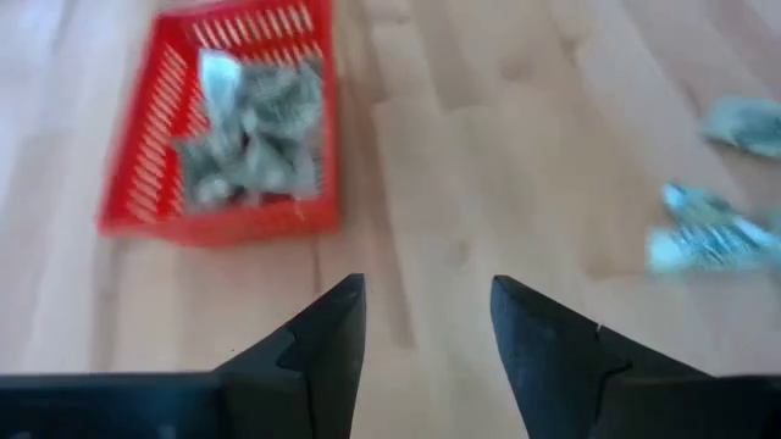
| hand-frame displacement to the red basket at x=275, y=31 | left: 9 cm, up: 9 cm and forward: 18 cm |
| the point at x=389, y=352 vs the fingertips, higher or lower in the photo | lower |
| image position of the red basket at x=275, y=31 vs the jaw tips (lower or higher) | higher |
